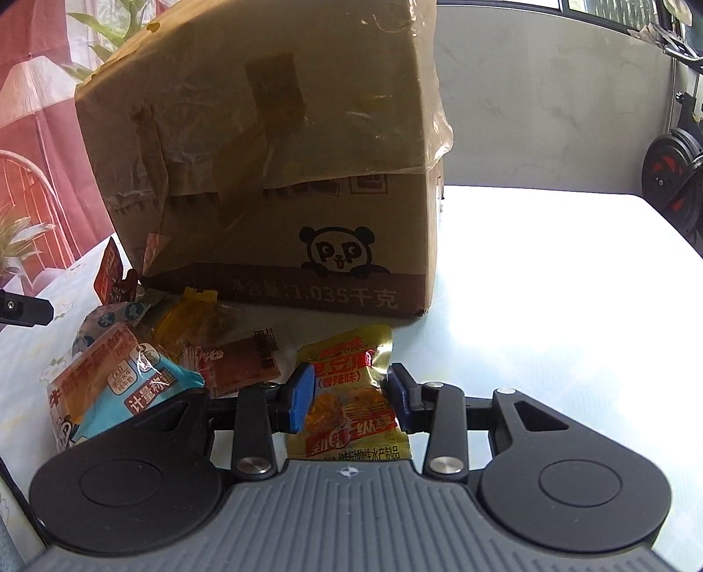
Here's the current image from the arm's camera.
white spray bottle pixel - not found
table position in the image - x=549, y=286
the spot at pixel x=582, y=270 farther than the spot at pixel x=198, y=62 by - 3 inches
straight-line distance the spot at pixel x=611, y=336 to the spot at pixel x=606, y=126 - 61 inches
